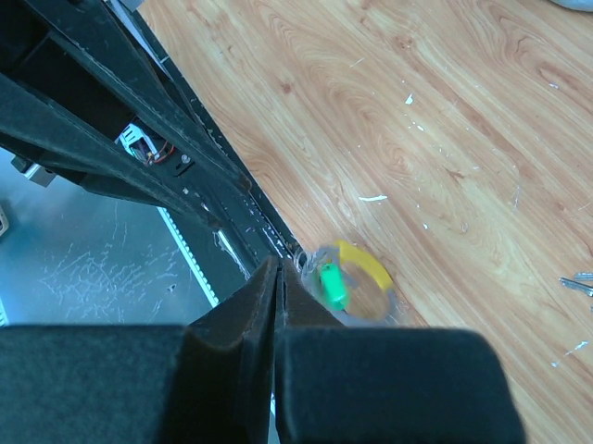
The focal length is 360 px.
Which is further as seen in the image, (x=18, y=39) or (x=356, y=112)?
(x=356, y=112)

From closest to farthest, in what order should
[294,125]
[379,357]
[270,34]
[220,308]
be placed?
[379,357], [220,308], [294,125], [270,34]

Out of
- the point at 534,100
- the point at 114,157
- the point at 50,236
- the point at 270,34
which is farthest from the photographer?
the point at 50,236

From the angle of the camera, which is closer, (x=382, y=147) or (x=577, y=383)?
(x=577, y=383)

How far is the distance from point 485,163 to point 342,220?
180 mm

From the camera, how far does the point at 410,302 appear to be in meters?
0.416

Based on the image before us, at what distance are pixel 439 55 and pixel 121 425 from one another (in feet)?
1.738

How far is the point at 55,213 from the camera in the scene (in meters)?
0.617

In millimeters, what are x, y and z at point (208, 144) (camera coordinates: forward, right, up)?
(128, -30, 27)

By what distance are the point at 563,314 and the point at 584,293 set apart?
0.030 metres

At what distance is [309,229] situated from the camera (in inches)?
18.53

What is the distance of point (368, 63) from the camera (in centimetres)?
49.0

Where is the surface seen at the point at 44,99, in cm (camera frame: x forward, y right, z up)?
(11.5, -8.1, 3.9)

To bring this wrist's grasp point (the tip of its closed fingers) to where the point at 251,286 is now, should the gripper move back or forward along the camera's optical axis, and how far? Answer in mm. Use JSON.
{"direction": "back", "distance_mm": 40}

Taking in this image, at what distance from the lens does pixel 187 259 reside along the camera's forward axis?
51.7cm

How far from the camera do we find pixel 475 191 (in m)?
0.417

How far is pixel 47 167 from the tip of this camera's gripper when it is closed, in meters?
0.110

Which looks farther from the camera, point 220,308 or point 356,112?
point 356,112

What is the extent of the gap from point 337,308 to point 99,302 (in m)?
0.372

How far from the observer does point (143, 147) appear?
1.924 ft

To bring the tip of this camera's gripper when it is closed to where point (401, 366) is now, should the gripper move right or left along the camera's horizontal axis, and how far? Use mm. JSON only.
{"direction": "right", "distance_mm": 16}

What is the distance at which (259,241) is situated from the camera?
49.0cm

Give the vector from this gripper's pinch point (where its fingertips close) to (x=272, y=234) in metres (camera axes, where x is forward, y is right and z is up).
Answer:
(0.338, -0.022, 0.000)

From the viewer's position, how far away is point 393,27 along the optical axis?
0.488 meters

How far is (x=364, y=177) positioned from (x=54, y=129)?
15.18 inches

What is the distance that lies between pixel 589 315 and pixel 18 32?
48.9cm

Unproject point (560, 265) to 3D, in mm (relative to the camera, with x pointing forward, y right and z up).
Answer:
(378, 282, -49)
